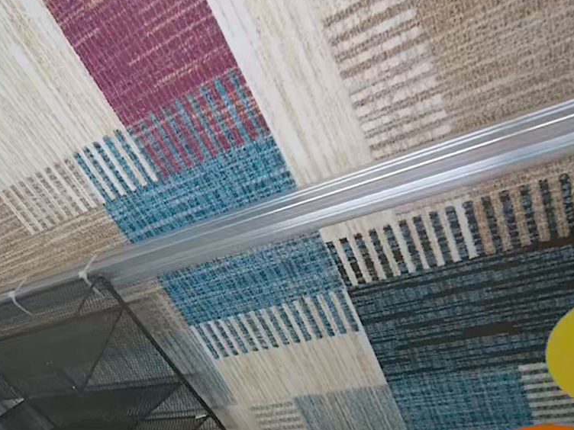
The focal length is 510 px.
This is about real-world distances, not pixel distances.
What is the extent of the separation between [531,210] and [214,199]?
0.294 m

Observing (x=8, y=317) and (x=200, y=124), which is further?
(x=8, y=317)

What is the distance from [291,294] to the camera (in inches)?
23.29

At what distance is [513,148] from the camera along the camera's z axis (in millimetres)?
407

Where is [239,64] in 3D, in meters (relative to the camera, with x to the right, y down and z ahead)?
(-0.044, -0.117, 0.457)

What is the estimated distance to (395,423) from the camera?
2.186 ft

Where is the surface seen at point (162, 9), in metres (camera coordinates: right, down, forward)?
(-0.106, -0.156, 0.440)

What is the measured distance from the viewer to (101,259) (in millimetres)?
562

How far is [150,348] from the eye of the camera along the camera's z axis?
655 millimetres

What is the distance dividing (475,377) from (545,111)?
0.316 metres

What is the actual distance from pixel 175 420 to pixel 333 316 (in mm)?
295

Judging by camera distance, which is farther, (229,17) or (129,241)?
(129,241)

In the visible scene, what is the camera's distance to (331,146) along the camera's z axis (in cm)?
48.7

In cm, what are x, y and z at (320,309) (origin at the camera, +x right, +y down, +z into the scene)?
(3.6, 10.5, 59.7)

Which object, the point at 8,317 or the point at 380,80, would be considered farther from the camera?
the point at 8,317

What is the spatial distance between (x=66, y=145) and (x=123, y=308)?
18.0 centimetres

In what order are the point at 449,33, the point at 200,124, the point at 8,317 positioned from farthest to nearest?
the point at 8,317 → the point at 200,124 → the point at 449,33

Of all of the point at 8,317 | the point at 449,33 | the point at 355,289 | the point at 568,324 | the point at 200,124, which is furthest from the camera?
the point at 8,317

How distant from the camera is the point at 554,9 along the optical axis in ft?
1.343

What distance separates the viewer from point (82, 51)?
0.468 m

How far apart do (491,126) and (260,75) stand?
19.2 cm

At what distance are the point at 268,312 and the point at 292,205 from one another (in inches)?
7.47

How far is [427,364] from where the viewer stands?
61.0 cm
